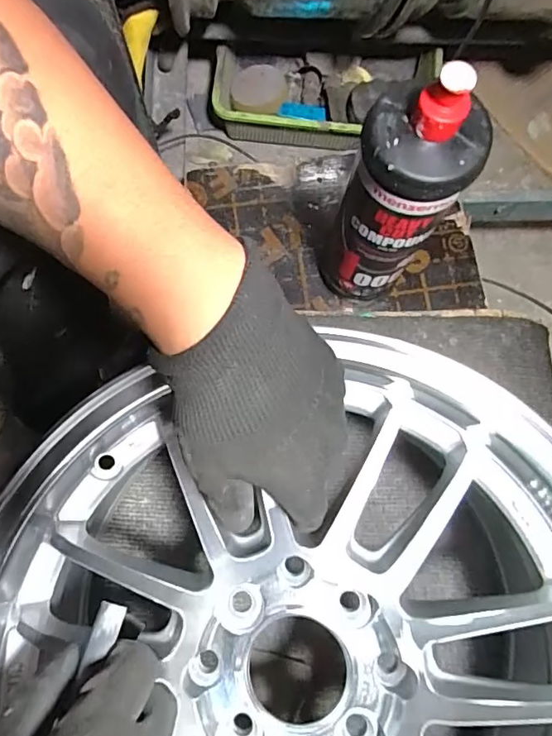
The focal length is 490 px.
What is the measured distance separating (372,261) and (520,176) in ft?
1.579

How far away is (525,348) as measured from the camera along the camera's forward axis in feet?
1.727

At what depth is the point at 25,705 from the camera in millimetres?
219

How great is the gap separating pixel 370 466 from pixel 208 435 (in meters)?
0.138

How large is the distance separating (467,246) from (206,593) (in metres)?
0.448

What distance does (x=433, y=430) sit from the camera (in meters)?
0.333

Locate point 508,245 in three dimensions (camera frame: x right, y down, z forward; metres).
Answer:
(0.344, -0.183, 0.740)

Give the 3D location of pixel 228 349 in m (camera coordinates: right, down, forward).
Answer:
(-0.018, -0.007, 0.187)

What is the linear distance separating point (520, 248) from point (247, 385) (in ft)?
2.238

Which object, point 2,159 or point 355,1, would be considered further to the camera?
point 355,1

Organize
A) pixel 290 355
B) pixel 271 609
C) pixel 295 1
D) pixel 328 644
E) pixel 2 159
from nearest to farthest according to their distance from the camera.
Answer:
pixel 2 159 → pixel 290 355 → pixel 271 609 → pixel 328 644 → pixel 295 1

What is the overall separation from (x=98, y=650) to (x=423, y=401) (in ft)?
0.760

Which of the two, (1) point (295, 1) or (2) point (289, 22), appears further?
(2) point (289, 22)

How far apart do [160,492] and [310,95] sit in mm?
616

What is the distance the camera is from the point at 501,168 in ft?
2.486

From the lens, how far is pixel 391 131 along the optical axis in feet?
1.000

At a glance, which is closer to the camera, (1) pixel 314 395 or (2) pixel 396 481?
(1) pixel 314 395

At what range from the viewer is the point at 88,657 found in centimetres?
23.7

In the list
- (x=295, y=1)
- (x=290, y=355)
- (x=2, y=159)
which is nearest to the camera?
(x=2, y=159)

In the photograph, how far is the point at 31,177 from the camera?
0.172 meters

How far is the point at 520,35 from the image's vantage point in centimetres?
63.0

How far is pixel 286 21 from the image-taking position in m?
0.588

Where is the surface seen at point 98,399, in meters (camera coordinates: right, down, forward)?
(-0.110, 0.019, 0.301)
